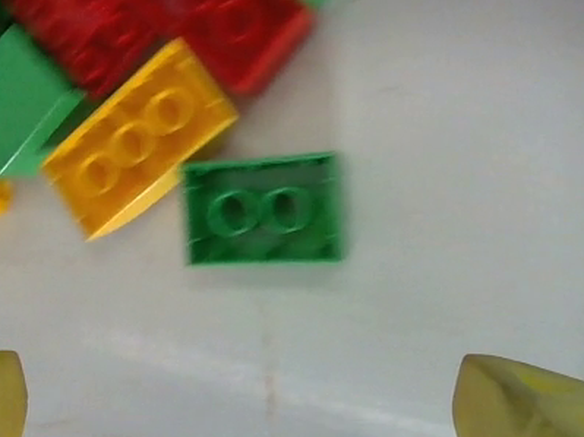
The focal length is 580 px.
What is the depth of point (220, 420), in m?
0.20
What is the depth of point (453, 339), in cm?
17.4
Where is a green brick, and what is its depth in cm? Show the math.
Location: (270, 211)
Endpoints: (188, 214), (340, 206)
Apparent span = sqrt((340 - 188)^2 + (214 - 206)^2) = 152 px
Physical span: about 4.6 cm
Distance = focal length * physical span / apparent span = 580 * 4.6 / 152 = 17.6 cm
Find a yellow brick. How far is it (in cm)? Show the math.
Location: (116, 164)
Endpoints: (103, 104), (176, 181)
Apparent span = sqrt((176 - 103)^2 + (181 - 104)^2) = 106 px
Physical span: about 3.5 cm
Distance = focal length * physical span / apparent span = 580 * 3.5 / 106 = 19.2 cm
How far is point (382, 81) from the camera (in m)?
0.18
